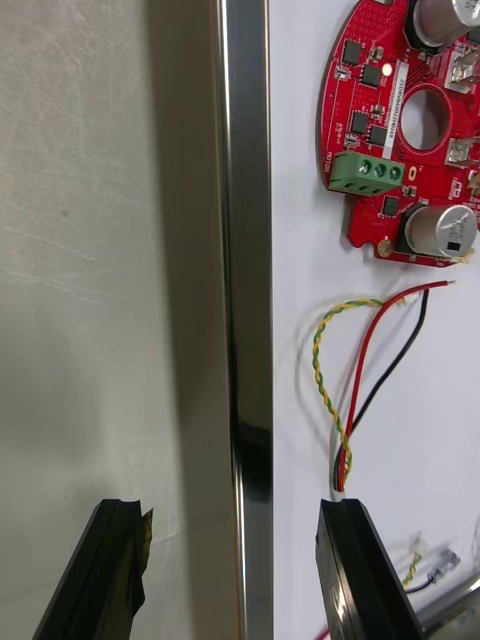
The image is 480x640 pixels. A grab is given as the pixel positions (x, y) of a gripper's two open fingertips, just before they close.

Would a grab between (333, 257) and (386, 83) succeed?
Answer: Yes

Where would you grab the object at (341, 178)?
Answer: [[344, 232], [384, 115]]

